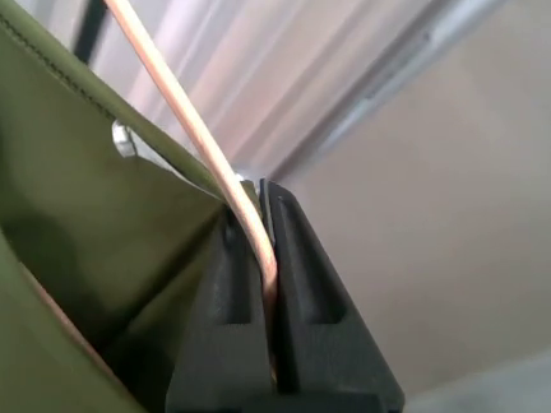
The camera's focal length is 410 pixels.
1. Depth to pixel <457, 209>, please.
3.7 feet.
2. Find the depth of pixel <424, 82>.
4.1 feet.
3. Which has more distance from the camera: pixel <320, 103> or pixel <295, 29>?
Pixel <320, 103>.
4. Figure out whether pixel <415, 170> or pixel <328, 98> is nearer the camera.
Pixel <415, 170>.
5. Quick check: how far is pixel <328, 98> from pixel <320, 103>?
0.1 feet.
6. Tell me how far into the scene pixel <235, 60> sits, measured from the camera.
4.3 feet.
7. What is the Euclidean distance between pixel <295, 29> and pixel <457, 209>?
2.3 feet.
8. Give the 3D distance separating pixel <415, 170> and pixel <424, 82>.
0.8 feet.
